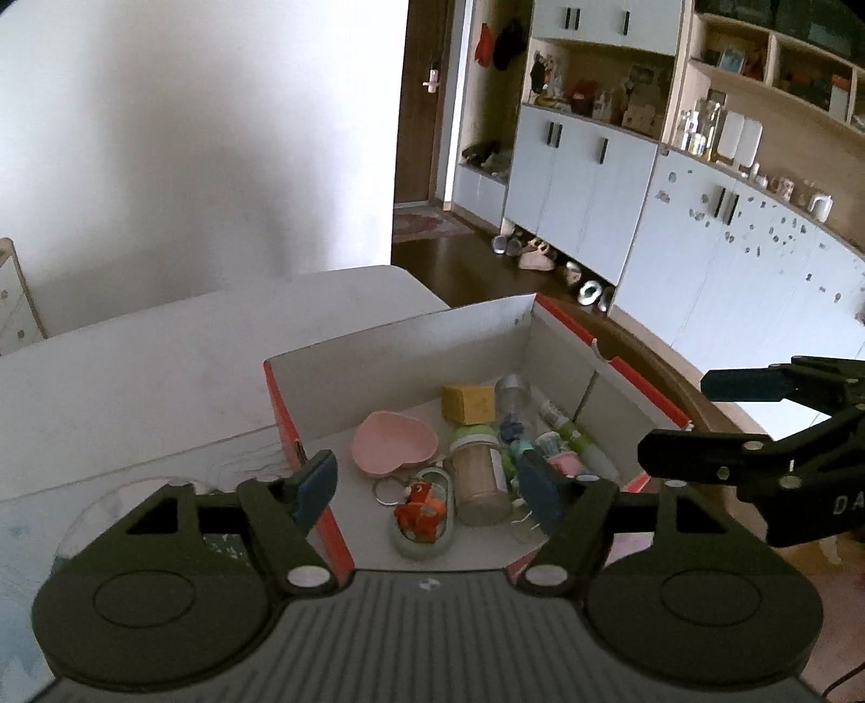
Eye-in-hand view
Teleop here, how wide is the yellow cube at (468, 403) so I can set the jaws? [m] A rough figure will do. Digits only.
0.03
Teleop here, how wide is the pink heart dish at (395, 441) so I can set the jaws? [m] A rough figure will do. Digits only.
0.07
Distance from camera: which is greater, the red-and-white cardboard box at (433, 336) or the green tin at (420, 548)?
red-and-white cardboard box
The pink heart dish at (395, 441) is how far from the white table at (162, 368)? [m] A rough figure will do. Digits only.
0.30
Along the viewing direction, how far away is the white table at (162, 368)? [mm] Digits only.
412
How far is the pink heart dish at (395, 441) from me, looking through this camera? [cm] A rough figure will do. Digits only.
34
